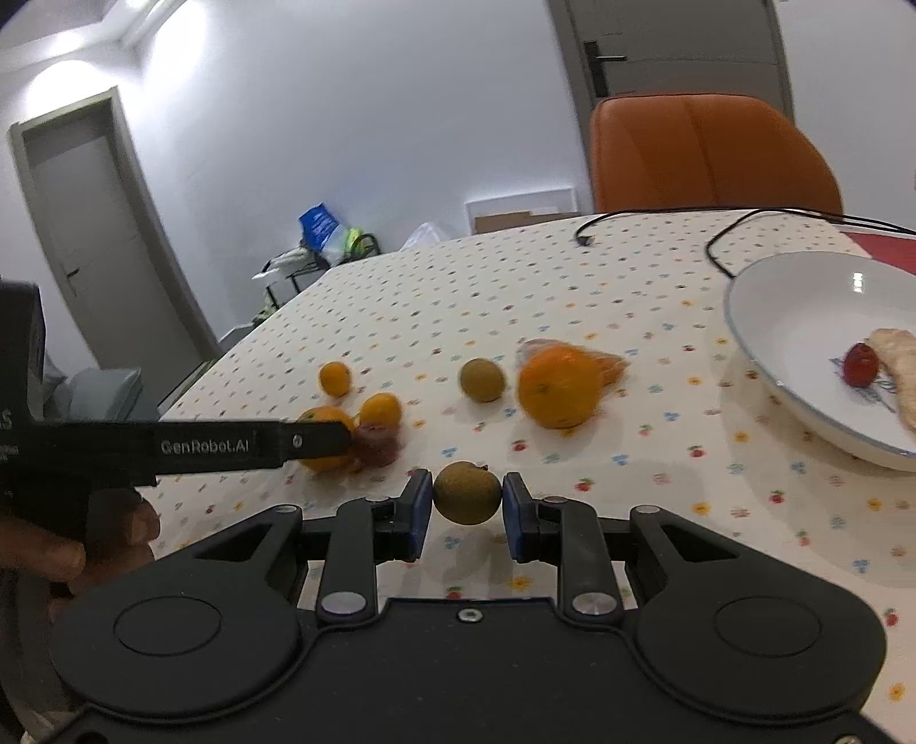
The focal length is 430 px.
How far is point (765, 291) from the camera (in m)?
0.222
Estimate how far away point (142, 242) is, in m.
2.027
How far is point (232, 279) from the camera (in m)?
2.326
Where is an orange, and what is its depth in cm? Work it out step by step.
Pixel: (561, 380)
Edges: (517, 387), (601, 387)
Apparent size = 601 - 517 = 84 px
Actual size: about 4.2 cm
Depth = focal length * actual size / apparent size = 430 * 4.2 / 84 = 21.5 cm
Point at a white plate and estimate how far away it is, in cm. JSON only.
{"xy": [796, 311], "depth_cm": 21.9}
